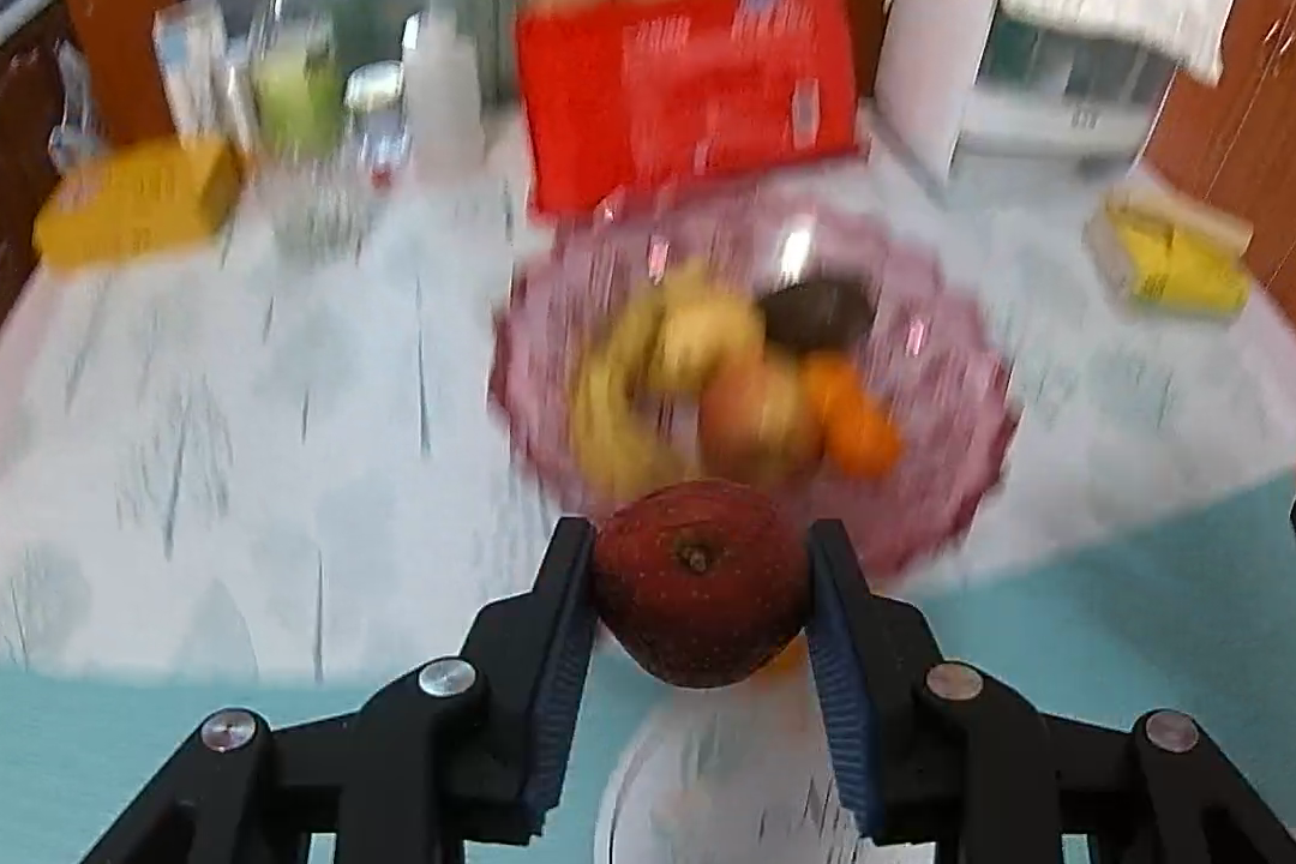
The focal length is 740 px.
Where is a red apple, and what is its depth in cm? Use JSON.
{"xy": [702, 583], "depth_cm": 10.0}
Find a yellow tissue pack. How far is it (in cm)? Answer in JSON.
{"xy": [168, 193], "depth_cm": 46.8}
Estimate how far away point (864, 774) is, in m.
0.067
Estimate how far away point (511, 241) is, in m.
0.524
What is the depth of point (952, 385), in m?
0.398
